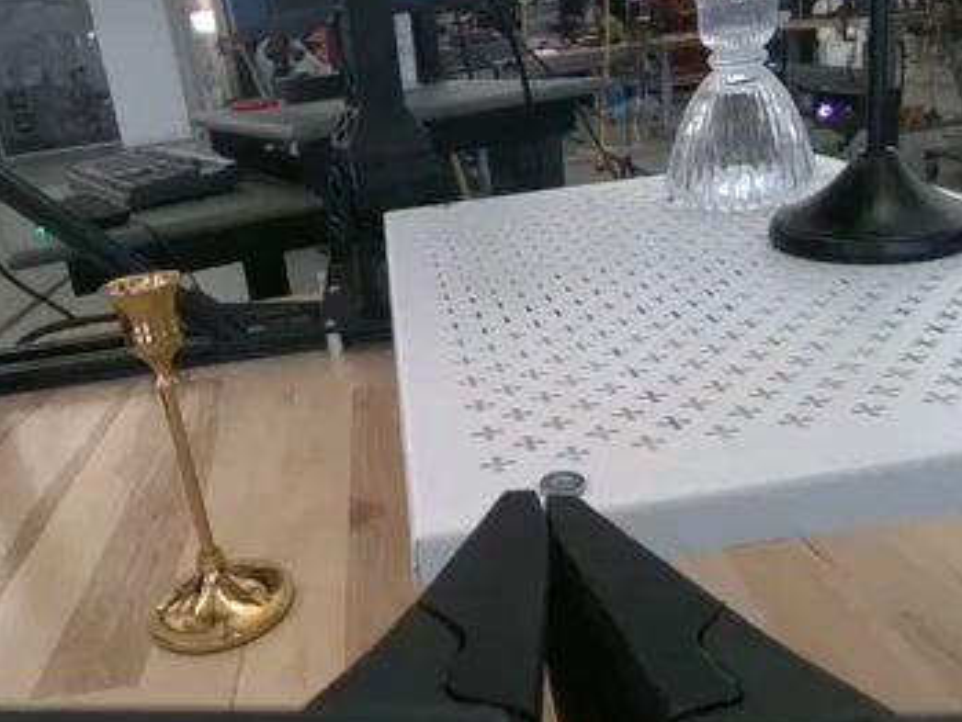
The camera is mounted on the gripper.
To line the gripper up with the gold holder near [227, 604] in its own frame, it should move 0.119 m left and 0.187 m down.
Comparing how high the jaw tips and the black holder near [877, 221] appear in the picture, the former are lower.
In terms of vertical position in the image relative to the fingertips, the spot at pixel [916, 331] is further up.
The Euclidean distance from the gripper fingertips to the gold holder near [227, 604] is 0.337 m.
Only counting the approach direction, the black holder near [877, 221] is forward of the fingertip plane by 0.201 m.
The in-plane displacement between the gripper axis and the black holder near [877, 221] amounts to 0.128 m right and 0.001 m up.
